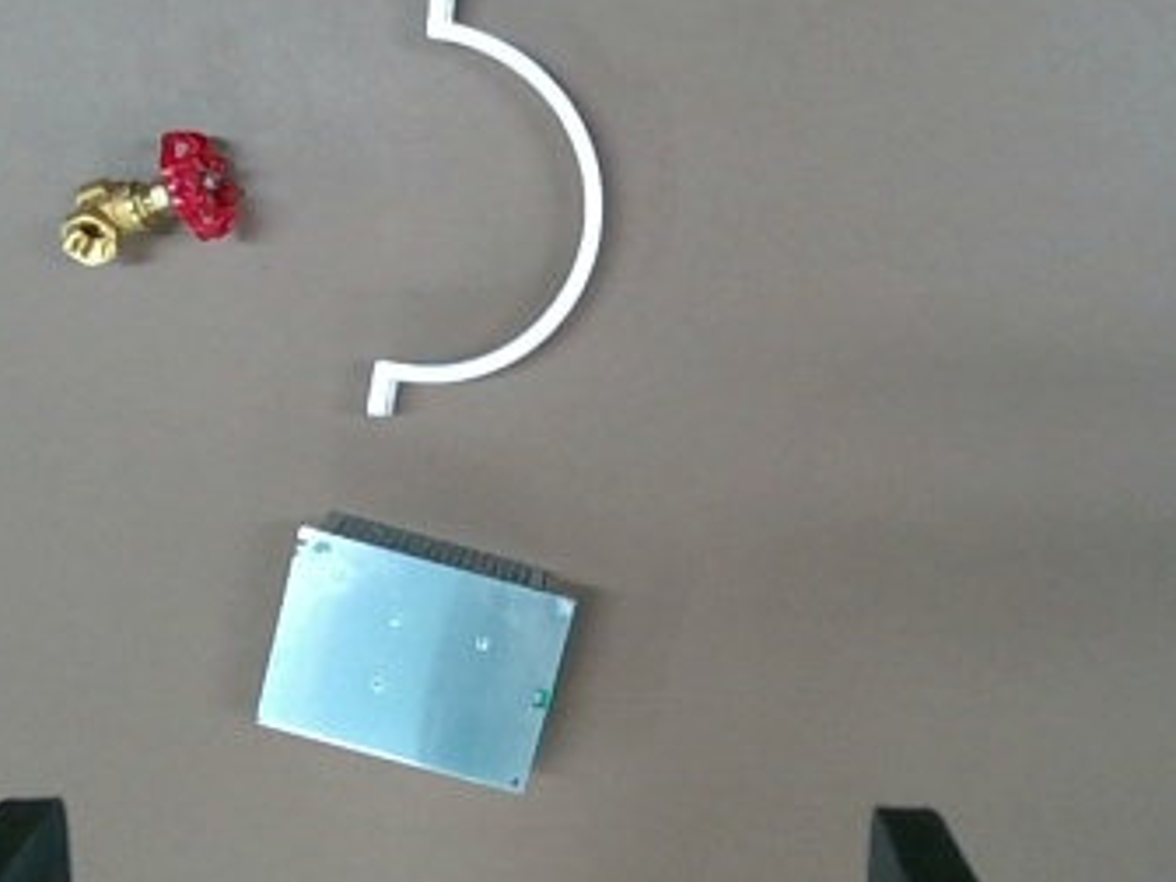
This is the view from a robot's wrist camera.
What does the grey metal box measure across?
For the grey metal box, the width is 13.0cm.
At what distance from the camera does the red valve appear?
Looking through the camera, the red valve is about 59.6cm away.
